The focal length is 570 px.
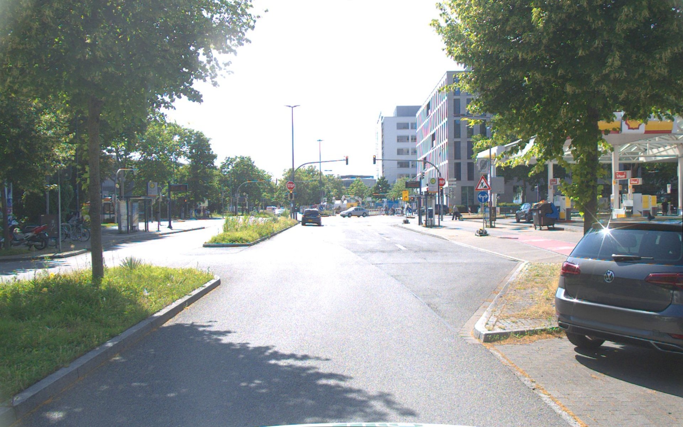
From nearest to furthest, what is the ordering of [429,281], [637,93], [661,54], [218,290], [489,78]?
1. [661,54]
2. [637,93]
3. [489,78]
4. [218,290]
5. [429,281]

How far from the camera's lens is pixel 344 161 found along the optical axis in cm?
5968

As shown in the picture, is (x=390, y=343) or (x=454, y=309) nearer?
(x=390, y=343)

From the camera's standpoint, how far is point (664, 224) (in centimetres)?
546

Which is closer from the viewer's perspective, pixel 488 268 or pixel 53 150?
pixel 488 268

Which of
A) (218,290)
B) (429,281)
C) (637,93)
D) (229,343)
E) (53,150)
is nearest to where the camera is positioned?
(229,343)

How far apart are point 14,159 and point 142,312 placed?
15.3 m

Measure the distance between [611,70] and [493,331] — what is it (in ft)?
12.4

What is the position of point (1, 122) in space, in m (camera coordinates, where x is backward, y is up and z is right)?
(-19.83, 2.87, -11.94)

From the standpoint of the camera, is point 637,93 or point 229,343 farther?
point 637,93

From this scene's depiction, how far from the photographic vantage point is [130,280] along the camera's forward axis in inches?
356

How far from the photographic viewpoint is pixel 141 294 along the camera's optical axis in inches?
338

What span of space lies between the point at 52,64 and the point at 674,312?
799cm

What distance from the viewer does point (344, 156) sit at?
59.6 m

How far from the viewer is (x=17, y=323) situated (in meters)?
6.26

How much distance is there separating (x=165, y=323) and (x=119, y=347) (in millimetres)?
1642

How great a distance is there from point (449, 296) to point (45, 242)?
59.6 feet

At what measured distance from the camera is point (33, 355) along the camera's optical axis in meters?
5.17

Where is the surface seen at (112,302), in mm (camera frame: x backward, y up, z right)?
(-7721, -1189, -3147)

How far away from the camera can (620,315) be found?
5444 millimetres

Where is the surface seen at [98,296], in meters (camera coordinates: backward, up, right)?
(-7.62, -1.09, -3.30)

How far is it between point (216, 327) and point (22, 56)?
416 cm

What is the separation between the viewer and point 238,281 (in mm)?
11985
